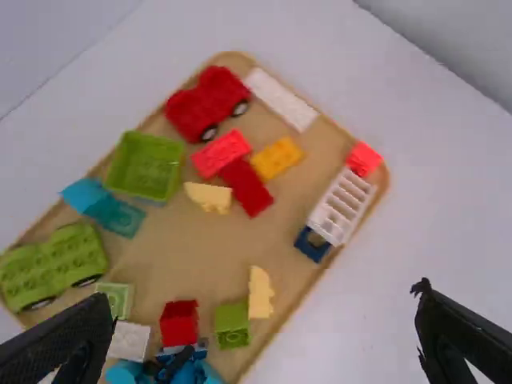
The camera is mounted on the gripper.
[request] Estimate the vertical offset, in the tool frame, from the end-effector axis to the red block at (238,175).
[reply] 5.8 centimetres down
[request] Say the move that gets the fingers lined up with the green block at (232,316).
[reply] 3.0 centimetres to the left; 16.6 centimetres down
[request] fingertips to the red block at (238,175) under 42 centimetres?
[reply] yes
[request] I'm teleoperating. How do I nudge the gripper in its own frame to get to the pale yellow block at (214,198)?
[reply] 5.1 centimetres to the left; 7.1 centimetres down; 21.7 centimetres forward
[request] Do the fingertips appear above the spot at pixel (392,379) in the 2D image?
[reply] yes
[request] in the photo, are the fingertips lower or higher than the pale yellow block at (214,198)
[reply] lower
